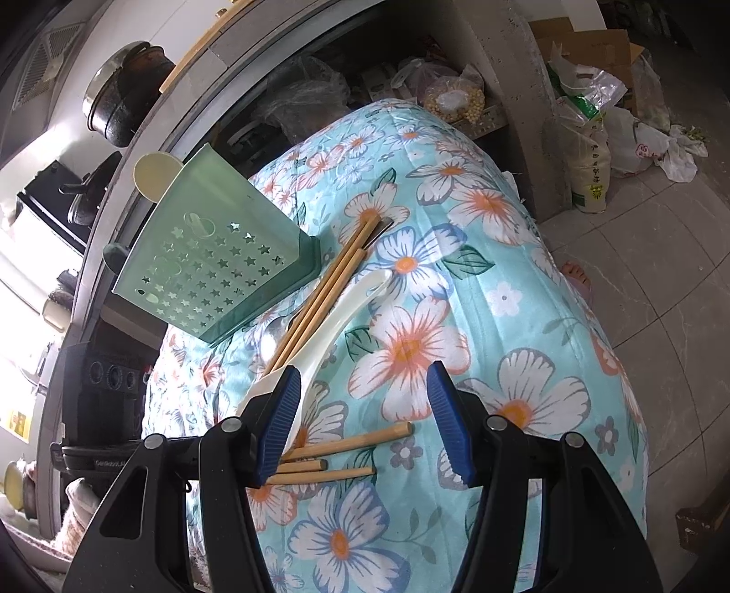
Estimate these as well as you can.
> Depth check: is the spot at x=492, y=392 in front of the spot at x=440, y=240 from the camera's point of view? (Y/N)
Y
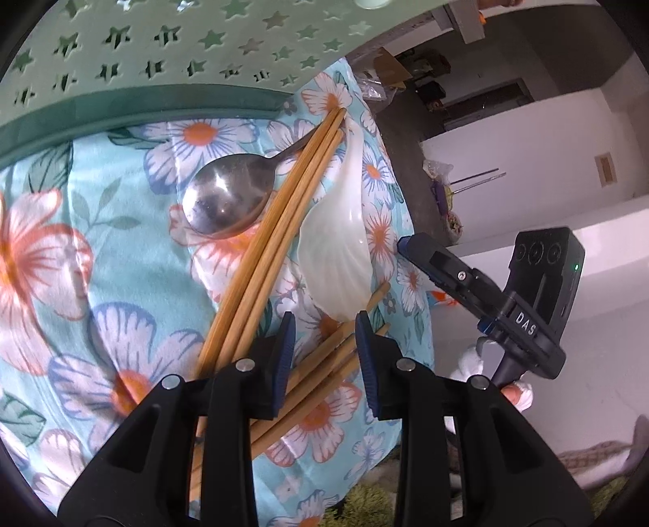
> Depth check: is the spot at x=461, y=65 in front of the spot at x=463, y=136 from the camera's point of view? (Y/N)
N
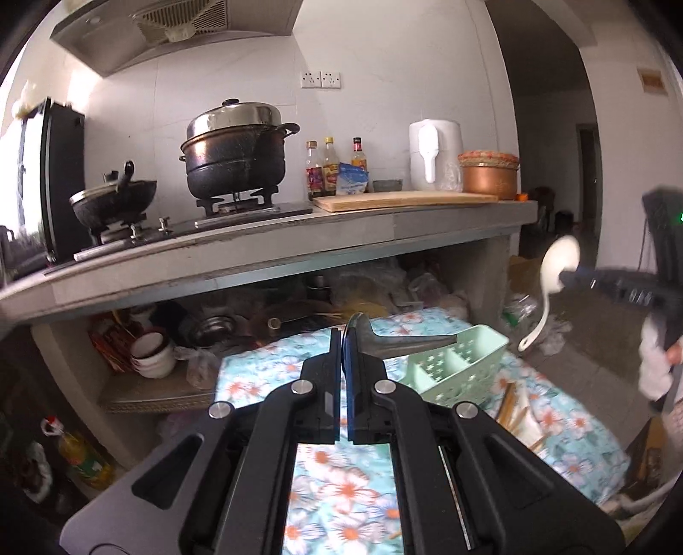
> Depth check: is the spot at x=559, y=202 in front of the spot at x=152, y=359 from the camera's point of view? (Y/N)
N
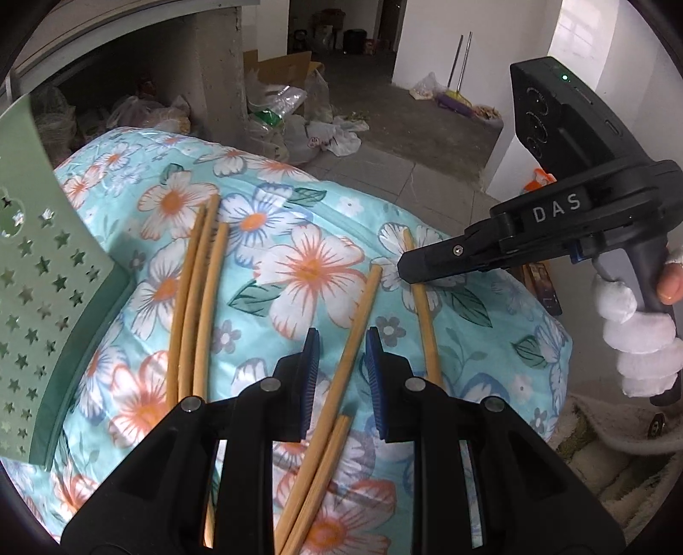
> Depth check: is the spot at x=327, y=165 in front of the spot at x=261, y=337 from the camera's point of view? (Y/N)
N
